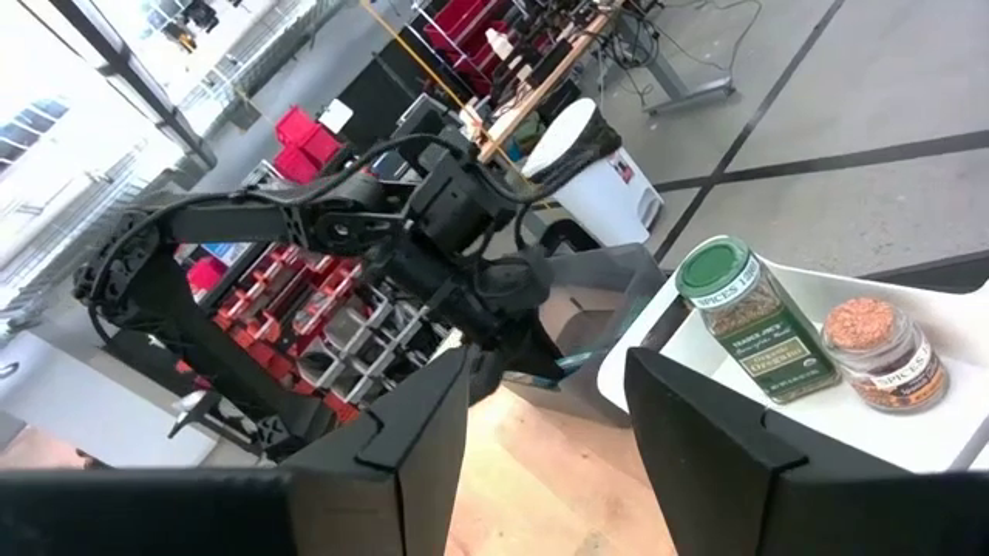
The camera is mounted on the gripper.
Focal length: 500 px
Please work out how wide the green-lidded spice jar near (757, 323) is.
A: 0.045 m B: 0.031 m C: 0.021 m
A
longest dimension the green-lidded spice jar near (757, 323)
A: 0.112 m B: 0.074 m
A
